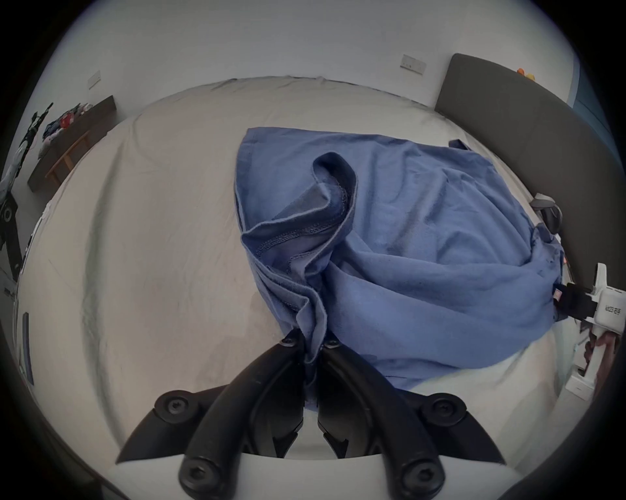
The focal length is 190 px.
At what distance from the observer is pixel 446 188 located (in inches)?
8.14

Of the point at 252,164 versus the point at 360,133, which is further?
the point at 360,133

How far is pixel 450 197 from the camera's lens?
0.202 meters

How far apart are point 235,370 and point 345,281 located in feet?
0.317

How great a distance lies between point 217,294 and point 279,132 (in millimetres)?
260

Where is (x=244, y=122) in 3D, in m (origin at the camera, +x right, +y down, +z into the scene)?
(-0.134, -0.250, 0.289)

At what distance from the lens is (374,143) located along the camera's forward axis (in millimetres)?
255

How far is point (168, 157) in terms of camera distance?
0.214m

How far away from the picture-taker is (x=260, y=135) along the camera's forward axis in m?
0.246

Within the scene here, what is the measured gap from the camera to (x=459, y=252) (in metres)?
0.156

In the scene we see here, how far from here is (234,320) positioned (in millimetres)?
114

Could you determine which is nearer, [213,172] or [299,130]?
[213,172]

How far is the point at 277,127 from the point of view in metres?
0.264

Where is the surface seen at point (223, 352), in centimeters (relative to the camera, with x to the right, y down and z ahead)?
(-5.9, 6.7, 10.1)

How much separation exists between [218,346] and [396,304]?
12.7 centimetres

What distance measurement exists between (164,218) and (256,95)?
547 mm

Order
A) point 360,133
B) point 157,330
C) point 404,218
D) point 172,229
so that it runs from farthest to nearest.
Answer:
1. point 360,133
2. point 404,218
3. point 172,229
4. point 157,330

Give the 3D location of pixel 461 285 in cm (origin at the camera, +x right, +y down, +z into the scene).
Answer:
(13.3, 3.1, 13.0)

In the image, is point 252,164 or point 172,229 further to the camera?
point 252,164

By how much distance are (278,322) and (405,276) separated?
0.101 meters

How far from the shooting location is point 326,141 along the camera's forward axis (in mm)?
247

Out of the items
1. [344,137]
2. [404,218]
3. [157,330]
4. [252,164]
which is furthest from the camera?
[344,137]

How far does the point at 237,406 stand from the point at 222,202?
0.173 meters
